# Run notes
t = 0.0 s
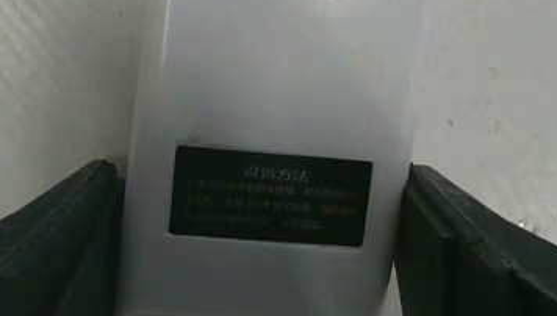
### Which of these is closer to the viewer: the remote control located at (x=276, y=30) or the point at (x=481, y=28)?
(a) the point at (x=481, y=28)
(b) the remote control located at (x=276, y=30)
(b)

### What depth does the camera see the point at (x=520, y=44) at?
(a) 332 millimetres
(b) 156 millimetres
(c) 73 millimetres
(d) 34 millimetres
(b)

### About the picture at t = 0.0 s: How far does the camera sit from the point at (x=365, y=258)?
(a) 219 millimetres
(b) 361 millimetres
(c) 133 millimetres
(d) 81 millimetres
(c)

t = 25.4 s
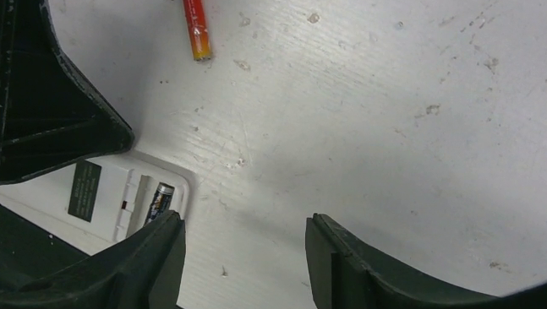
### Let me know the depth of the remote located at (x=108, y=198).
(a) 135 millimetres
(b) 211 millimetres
(b)

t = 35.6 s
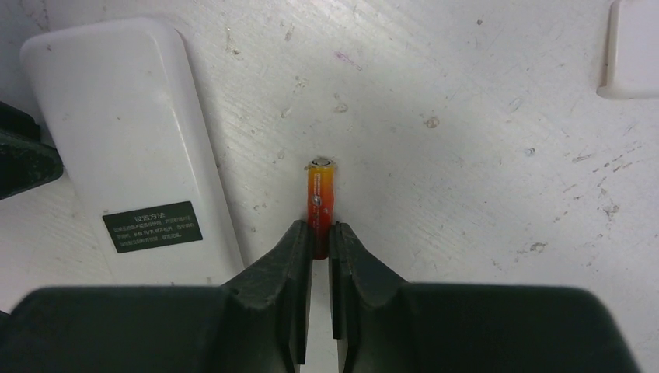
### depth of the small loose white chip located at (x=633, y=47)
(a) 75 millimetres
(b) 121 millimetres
(b)

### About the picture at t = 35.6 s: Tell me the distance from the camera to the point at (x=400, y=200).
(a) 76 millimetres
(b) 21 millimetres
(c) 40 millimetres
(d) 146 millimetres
(d)

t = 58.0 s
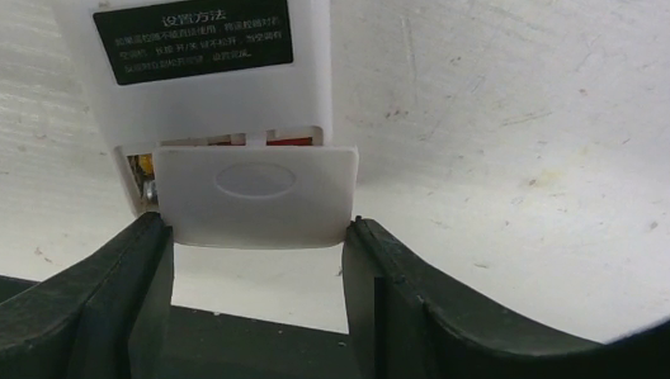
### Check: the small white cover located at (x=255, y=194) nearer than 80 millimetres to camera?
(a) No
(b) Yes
(a)

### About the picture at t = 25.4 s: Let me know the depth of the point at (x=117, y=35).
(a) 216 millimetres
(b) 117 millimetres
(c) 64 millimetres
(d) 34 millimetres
(a)

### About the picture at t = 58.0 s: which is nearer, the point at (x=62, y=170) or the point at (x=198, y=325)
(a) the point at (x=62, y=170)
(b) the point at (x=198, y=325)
(a)

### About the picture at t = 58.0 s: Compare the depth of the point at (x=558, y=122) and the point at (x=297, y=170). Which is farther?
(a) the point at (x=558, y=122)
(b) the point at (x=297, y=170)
(a)

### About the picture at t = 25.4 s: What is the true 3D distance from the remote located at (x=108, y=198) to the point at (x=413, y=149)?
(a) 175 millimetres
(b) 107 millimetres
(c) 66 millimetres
(a)

